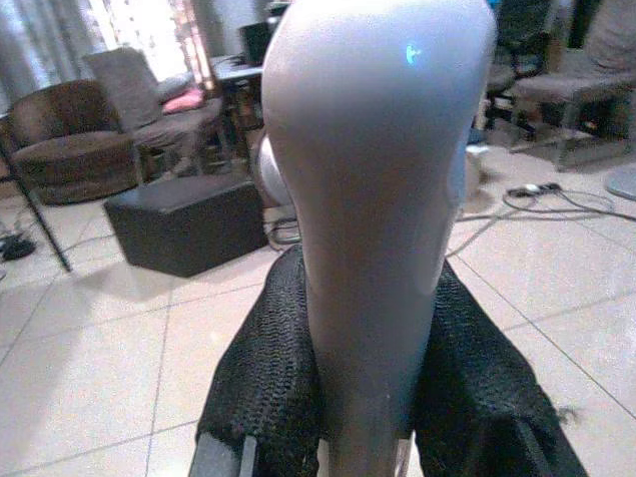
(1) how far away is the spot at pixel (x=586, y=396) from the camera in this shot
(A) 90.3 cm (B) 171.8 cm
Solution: A
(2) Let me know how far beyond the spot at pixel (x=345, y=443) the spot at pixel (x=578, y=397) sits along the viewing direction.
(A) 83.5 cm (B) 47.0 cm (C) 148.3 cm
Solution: A
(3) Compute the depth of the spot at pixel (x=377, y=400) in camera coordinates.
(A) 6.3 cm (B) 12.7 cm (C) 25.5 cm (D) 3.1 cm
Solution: A
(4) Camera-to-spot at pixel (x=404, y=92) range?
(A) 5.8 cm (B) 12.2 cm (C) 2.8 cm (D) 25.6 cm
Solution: A
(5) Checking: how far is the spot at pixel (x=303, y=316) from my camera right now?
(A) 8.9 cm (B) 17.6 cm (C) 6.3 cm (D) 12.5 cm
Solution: C
